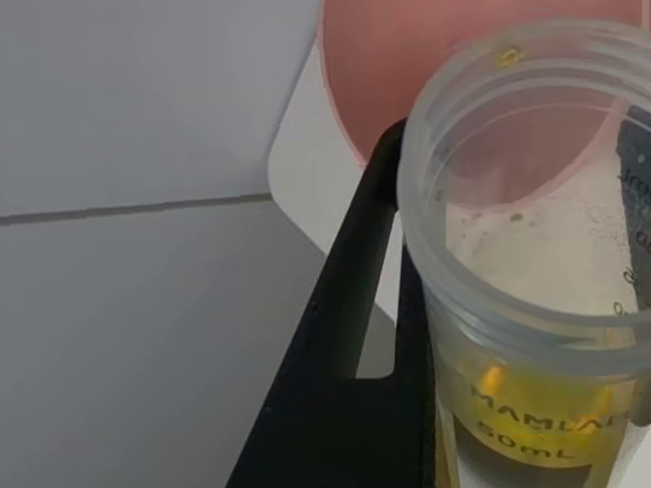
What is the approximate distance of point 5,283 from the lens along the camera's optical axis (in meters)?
0.413

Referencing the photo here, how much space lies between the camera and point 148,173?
0.427 meters

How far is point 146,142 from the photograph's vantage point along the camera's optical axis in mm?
412

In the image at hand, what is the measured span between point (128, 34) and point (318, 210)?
147mm

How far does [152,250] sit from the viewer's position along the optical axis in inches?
18.38

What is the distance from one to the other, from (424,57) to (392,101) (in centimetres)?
2.9

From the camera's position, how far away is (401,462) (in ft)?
0.237

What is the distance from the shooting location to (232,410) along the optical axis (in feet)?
2.120

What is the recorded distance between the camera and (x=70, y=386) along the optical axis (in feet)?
1.632

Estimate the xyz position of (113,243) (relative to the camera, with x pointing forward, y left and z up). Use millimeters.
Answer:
(443, 110, 2)

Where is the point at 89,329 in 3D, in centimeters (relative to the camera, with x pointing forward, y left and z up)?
(47.6, 13.0, -4.7)

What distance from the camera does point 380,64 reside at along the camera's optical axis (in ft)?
1.123

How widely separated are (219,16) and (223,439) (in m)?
0.386

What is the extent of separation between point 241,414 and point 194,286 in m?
0.184

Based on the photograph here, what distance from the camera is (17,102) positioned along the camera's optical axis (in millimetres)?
353

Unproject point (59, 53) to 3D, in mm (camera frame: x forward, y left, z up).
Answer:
(349, 111, 82)

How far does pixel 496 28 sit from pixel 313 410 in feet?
0.996

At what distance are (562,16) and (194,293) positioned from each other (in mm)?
297
